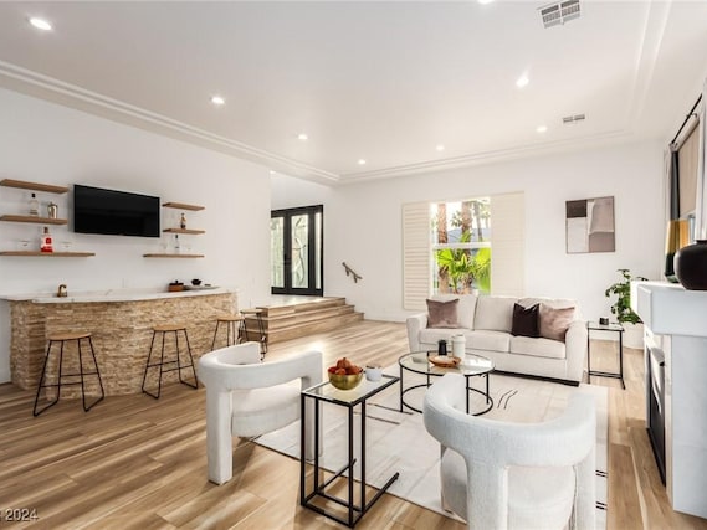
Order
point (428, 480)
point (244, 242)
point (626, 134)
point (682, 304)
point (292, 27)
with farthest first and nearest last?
1. point (244, 242)
2. point (626, 134)
3. point (292, 27)
4. point (428, 480)
5. point (682, 304)

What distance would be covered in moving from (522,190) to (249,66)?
16.3 feet

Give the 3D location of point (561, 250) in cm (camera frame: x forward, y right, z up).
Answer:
(624, 350, 25)

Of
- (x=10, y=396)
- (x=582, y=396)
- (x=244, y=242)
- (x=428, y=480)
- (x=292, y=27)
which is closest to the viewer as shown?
(x=582, y=396)

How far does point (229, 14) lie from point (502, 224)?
5.46 meters

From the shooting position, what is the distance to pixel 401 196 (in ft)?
26.4

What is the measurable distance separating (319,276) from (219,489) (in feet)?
24.0

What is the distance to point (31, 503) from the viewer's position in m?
2.13

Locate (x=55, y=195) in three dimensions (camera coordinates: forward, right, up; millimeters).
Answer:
(4672, -3588, 841)

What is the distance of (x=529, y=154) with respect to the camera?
6.29m

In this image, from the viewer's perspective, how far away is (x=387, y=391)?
3.82 metres

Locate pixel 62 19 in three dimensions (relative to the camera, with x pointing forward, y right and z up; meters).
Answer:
(3.12, -2.33, 1.98)

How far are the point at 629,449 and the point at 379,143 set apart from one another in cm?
508

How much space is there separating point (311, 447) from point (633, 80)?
15.8 feet

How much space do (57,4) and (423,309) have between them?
6.68 metres

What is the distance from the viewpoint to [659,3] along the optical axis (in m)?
2.78

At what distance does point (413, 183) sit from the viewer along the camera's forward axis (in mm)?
7896

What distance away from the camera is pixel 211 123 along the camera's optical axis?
17.4 ft

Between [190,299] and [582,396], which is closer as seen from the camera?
[582,396]

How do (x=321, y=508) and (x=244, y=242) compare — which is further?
(x=244, y=242)

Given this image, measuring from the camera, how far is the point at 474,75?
3892 mm

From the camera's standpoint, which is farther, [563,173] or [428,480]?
[563,173]

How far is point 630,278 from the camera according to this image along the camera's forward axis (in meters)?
5.64
